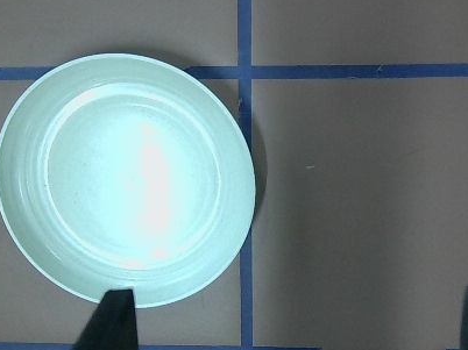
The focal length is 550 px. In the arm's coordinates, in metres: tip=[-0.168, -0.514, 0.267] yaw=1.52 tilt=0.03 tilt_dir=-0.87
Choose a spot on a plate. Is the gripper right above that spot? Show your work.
Plate: at (123, 169)
Going straight down, the gripper lands at: (289, 142)
Offset right in the picture ≈ -0.128 m
Offset up in the picture ≈ -0.019 m
Picture right, in the arm's axes = (cos(yaw), sin(yaw)) = (cos(1.52), sin(1.52)) = (0.051, 0.999)
Picture up, in the arm's axes = (-sin(yaw), cos(yaw)) = (-0.999, 0.051)
Move = offset right * picture right + offset up * picture up = -0.128 * (0.051, 0.999) + (-0.019) * (-0.999, 0.051) = (0.012, -0.129) m
Target = tip + move = (-0.168, -0.514) + (0.012, -0.129) = (-0.156, -0.643) m
Length of the move = sqrt(0.012^2 + (-0.129)^2) = 0.130 m
Lined up (within 0.02 m)? 0.130 >= 0.02, so no
